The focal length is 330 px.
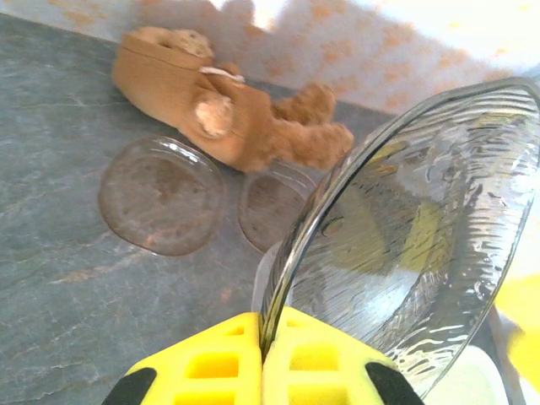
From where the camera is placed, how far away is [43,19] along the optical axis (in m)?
0.40

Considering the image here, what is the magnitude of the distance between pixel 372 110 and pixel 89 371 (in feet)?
2.13

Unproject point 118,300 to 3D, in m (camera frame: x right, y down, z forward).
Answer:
(-0.158, 0.104, 0.353)

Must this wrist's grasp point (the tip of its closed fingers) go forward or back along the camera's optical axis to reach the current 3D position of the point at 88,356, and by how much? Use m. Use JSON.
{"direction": "forward", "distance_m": 0.231}

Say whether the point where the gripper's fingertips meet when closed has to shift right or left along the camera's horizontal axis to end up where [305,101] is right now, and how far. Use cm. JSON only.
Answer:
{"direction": "right", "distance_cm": 5.6}

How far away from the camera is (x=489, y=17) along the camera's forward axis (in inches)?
19.71

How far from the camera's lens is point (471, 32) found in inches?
20.78

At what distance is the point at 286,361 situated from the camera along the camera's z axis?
0.06 m

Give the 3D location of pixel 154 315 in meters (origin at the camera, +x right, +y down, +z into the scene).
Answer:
(-0.123, 0.125, 0.366)

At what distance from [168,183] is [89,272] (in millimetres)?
138

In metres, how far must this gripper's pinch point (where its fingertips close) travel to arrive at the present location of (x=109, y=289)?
0.31

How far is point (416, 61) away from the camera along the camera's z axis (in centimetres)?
57.6

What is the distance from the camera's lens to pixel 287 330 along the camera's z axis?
7.7cm

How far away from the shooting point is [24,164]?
1.147 ft

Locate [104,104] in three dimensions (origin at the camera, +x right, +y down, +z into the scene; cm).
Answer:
(-20.3, -12.4, 41.3)

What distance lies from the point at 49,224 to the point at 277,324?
1.150 ft

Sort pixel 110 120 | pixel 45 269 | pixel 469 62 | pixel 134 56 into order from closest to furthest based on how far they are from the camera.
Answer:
pixel 45 269
pixel 134 56
pixel 110 120
pixel 469 62

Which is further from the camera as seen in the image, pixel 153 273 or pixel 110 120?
pixel 110 120

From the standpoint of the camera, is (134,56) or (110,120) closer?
(134,56)

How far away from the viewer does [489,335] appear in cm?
64.7

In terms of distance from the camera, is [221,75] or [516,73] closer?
[221,75]

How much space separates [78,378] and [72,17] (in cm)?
41.2

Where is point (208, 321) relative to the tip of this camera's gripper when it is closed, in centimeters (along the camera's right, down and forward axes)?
(-6.9, 10.5, 30.0)

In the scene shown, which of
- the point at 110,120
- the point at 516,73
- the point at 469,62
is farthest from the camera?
the point at 516,73

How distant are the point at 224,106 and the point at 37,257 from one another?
24.2 cm

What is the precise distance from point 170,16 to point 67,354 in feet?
1.34

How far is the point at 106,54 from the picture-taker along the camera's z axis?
0.44 meters
